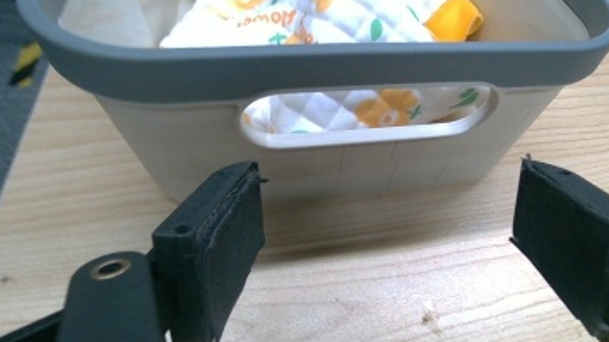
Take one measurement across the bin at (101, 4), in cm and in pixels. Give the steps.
Physical size ≈ 15.9 cm
Edges: (65, 78), (584, 78)
Size in the image = 584 - 65 = 519 px
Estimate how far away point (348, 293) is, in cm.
15.2
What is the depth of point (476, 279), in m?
0.16
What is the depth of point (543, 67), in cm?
11.7
